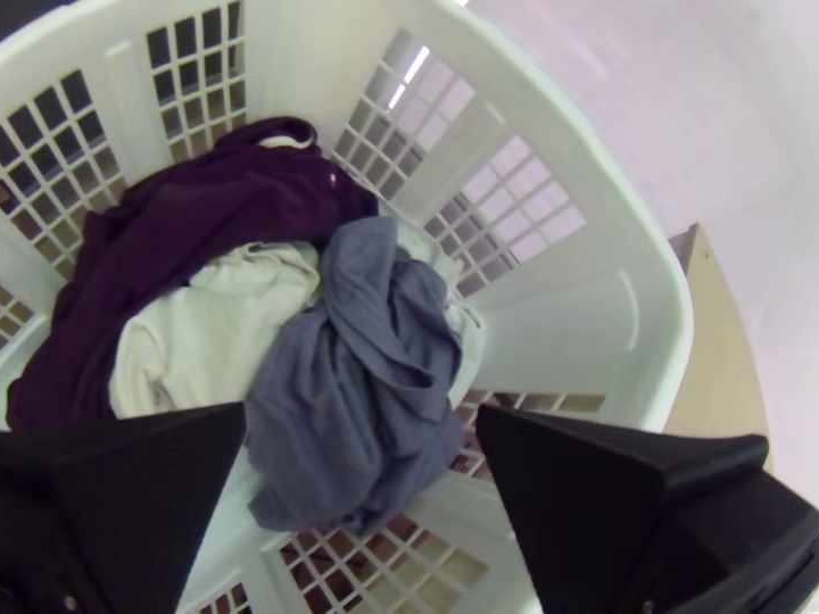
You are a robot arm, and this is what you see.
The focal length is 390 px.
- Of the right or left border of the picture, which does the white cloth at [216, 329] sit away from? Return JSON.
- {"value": "right"}
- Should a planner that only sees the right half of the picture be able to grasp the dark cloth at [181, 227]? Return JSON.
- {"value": "no"}
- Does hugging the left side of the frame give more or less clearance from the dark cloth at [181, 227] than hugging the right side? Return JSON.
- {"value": "less"}
